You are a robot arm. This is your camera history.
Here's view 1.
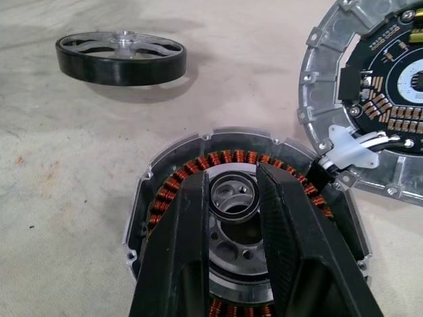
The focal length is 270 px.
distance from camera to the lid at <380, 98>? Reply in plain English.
4.0 inches.
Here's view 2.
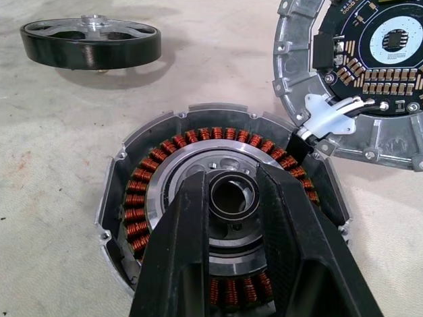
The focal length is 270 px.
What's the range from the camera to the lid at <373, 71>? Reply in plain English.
It's roughly 3.8 inches from the lens.
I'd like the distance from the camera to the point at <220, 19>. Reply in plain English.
Roughly 9.9 inches from the viewpoint.
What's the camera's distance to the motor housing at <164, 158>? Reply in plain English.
Roughly 4.6 inches.
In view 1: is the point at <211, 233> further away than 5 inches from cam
No
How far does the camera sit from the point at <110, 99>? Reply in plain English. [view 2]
That's 6.7 inches.
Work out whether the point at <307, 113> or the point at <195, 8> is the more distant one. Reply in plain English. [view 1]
The point at <195, 8> sits farther back.
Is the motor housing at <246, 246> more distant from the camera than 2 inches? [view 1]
Yes
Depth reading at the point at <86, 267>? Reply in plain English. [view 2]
Close to 4.2 inches.
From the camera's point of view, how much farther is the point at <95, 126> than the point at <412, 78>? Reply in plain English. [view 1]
2.9 inches more distance.
